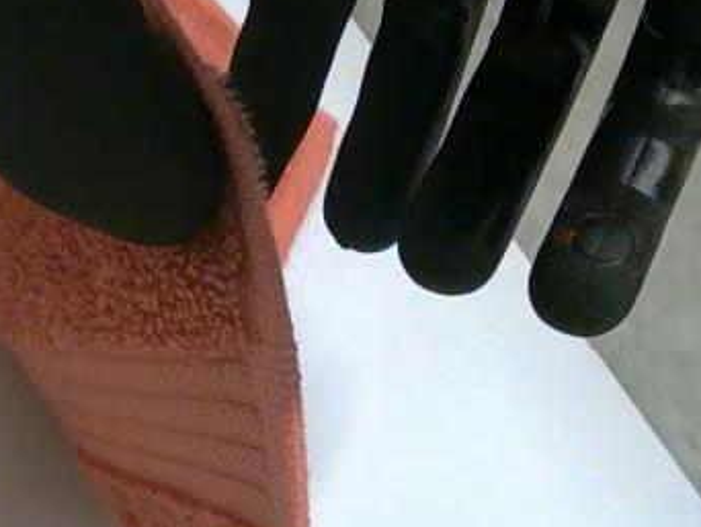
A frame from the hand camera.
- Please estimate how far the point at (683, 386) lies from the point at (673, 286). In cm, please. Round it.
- 8 centimeters
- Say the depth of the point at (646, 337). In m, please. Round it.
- 0.63 meters
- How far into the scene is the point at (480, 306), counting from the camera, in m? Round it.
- 0.50 meters
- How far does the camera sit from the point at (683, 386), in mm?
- 624 millimeters
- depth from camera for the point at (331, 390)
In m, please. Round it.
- 0.33 meters
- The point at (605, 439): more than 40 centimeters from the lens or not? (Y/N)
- Y
